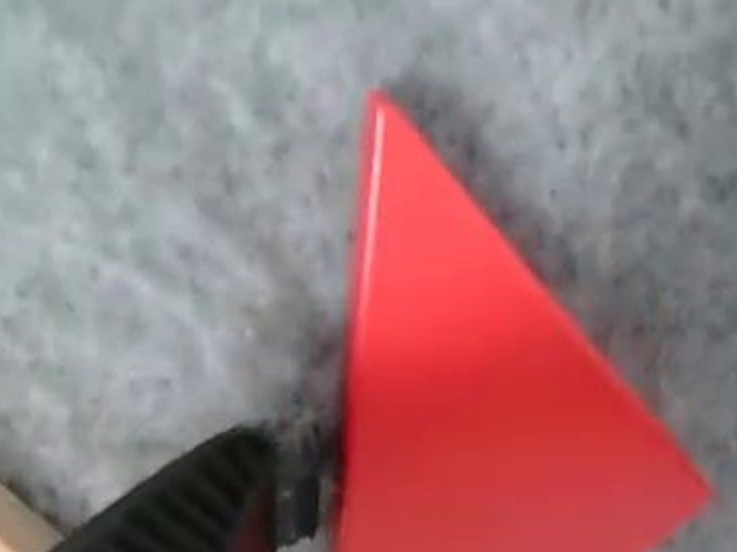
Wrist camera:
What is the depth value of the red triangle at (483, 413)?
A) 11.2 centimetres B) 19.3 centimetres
A)
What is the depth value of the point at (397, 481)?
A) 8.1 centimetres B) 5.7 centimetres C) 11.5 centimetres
C)
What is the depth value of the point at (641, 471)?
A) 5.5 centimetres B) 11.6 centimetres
B)
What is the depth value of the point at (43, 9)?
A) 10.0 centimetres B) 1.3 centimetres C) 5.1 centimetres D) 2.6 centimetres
A)
